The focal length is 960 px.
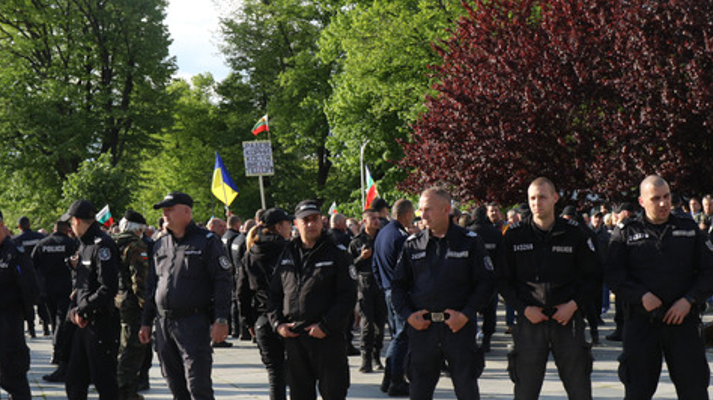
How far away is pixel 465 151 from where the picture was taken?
20.8 metres

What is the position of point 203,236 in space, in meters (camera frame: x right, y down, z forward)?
(-1.19, 0.29, 7.48)

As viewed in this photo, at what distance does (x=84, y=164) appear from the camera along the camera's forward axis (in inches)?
1347

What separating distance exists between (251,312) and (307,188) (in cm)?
3439

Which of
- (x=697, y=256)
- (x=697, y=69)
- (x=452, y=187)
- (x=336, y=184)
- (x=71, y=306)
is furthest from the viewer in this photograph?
(x=336, y=184)

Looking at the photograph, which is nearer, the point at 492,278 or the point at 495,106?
the point at 492,278

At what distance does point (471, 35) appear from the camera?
2263 cm

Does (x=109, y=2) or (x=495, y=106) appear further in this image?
(x=109, y=2)

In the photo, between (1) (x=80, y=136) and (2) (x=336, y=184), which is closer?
(1) (x=80, y=136)

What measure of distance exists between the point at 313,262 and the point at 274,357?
122cm

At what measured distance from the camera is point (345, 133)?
34680mm

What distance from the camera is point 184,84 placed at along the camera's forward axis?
45739 millimetres

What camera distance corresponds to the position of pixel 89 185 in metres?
33.5

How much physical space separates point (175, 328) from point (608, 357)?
785cm

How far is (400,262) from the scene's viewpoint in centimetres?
712

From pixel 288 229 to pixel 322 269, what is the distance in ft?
8.26

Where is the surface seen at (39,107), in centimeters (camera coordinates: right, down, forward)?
(-1135, -331, 3444)

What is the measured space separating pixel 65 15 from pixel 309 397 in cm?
3201

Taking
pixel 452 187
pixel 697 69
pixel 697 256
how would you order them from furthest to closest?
pixel 452 187
pixel 697 69
pixel 697 256

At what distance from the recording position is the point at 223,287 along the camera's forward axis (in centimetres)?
741

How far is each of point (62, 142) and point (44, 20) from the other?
4.75 m

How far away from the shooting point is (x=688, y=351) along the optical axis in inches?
256

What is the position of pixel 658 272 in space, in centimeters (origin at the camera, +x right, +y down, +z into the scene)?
(204, 50, 657)
